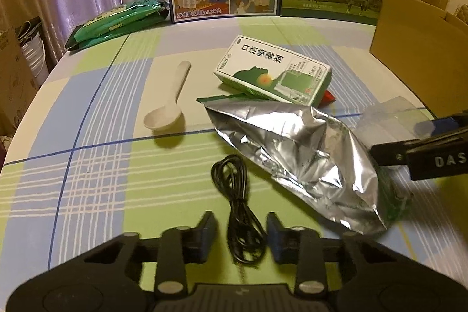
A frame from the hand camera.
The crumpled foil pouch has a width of 0.06 m.
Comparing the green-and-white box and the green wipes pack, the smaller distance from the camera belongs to the green-and-white box.
